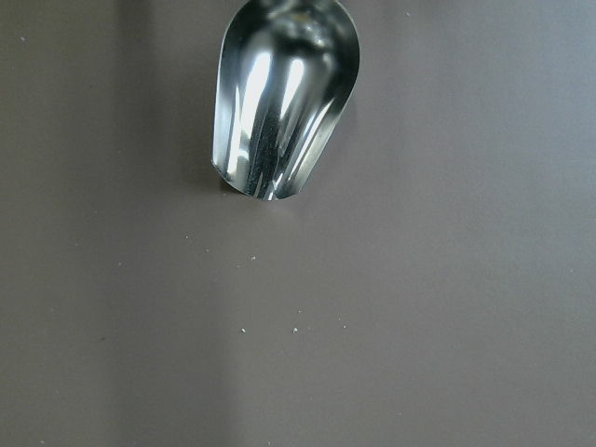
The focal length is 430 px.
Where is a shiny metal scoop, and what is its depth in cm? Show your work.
Pixel: (291, 51)
Edge pixels: (217, 92), (345, 104)
Size in pixels = sqrt((345 - 217)^2 + (104 - 92)^2) = 129 px
Real size ≈ 9.2 cm
Distance = focal length * real size / size in pixels = 430 * 9.2 / 129 = 30.7 cm
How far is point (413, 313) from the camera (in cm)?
33.3
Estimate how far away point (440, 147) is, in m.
0.337
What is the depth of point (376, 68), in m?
0.337
